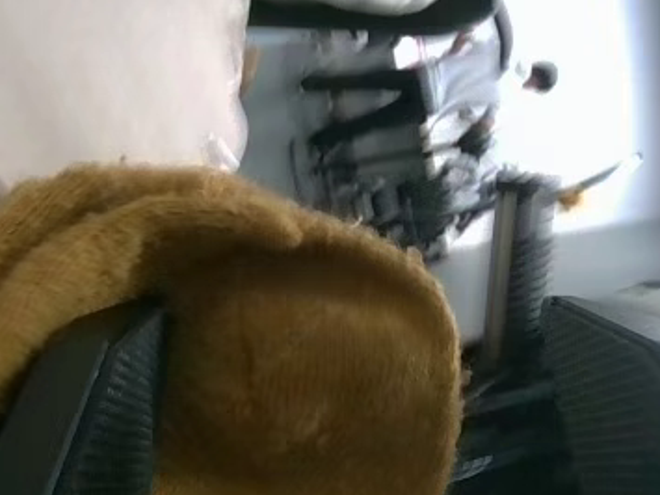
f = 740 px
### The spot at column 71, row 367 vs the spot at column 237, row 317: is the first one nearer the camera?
Yes.

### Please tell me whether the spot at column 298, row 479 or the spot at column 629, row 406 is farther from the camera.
The spot at column 298, row 479.

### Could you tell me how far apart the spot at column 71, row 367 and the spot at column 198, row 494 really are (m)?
0.039 m.

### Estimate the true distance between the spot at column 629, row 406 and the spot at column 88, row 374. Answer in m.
0.056 m.

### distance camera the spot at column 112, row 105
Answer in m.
0.159 m.

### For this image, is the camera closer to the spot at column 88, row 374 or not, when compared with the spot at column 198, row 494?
Yes.

